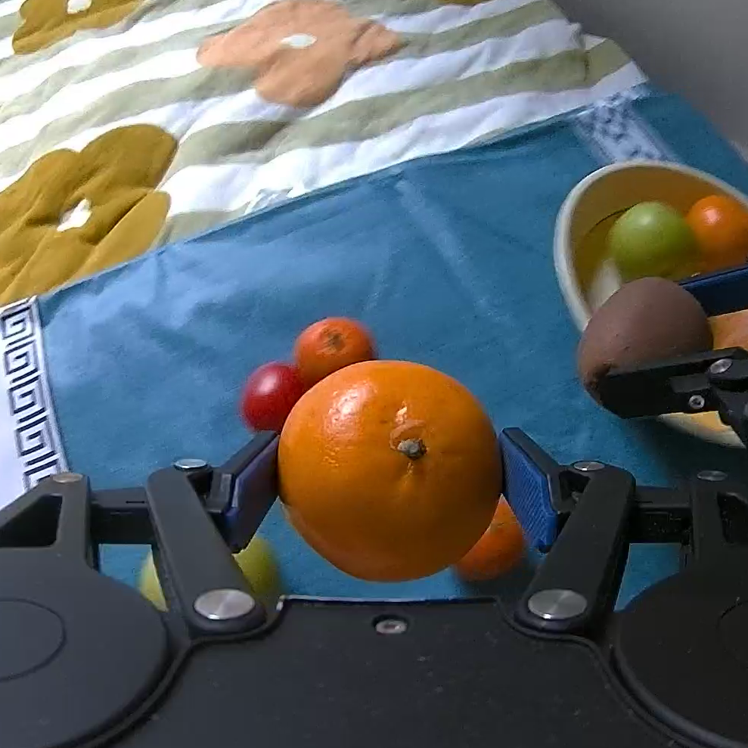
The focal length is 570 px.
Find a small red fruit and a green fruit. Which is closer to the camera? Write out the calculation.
Small red fruit: at (272, 389), depth ≈ 24.9 cm
Green fruit: at (650, 242), depth ≈ 28.5 cm
Depths: 24.9 < 28.5
Closer to the camera: small red fruit
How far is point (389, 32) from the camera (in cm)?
79.7
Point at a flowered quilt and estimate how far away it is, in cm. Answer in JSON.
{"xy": [104, 116], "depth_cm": 64.1}
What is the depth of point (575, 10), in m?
1.03
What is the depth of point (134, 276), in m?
0.30
